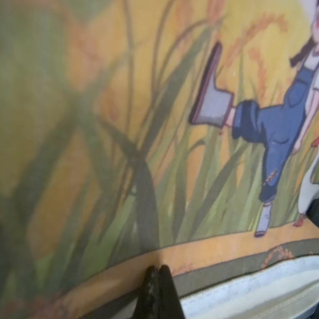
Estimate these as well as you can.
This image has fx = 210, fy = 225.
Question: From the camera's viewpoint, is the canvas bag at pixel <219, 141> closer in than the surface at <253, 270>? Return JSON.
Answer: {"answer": true}

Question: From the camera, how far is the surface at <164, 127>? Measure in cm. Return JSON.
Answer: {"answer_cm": 7.0}

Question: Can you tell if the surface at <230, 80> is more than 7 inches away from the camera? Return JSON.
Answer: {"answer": false}

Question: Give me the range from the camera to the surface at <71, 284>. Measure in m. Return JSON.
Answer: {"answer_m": 0.072}

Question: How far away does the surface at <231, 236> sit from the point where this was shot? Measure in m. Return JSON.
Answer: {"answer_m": 0.114}

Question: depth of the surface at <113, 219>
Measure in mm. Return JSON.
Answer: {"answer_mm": 72}

